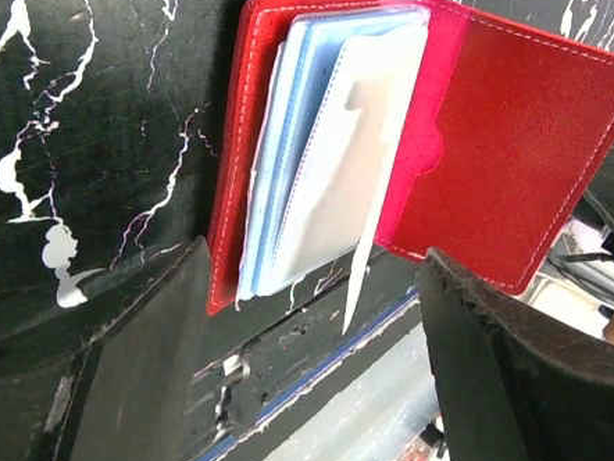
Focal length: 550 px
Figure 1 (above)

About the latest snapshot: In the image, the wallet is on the right.
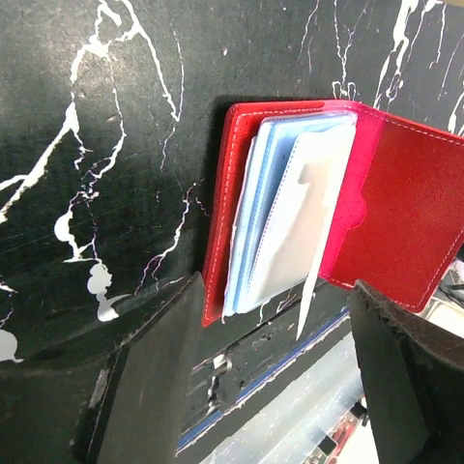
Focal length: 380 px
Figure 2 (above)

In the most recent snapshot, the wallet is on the right.
